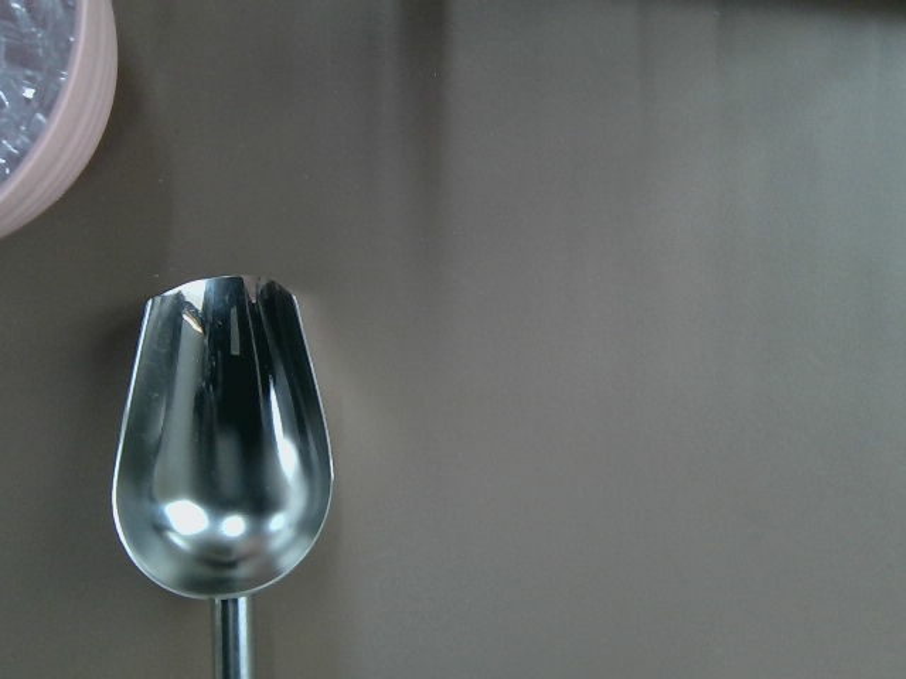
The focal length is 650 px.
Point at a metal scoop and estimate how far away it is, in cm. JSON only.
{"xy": [224, 467], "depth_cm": 30.7}
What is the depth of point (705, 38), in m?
0.34
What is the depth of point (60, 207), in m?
0.32
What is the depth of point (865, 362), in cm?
35.2
